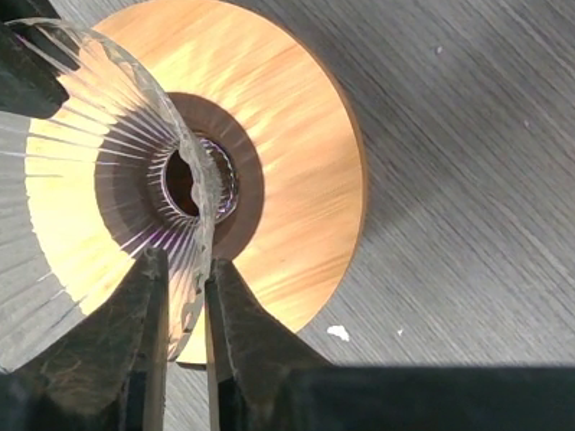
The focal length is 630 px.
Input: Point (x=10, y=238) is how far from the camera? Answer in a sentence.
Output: From where the picture was taken, point (x=10, y=238) is about 19.4 centimeters away.
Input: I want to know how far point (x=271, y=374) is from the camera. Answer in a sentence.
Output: From the lens, point (x=271, y=374) is about 8.0 centimeters away.
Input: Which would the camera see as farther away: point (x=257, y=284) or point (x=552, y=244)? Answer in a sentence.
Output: Of point (x=257, y=284) and point (x=552, y=244), the one sitting further away is point (x=552, y=244).
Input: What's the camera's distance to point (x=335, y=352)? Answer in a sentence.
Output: The camera is separated from point (x=335, y=352) by 29.7 centimeters.
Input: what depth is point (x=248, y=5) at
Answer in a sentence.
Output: Looking through the camera, point (x=248, y=5) is about 27.8 centimeters away.
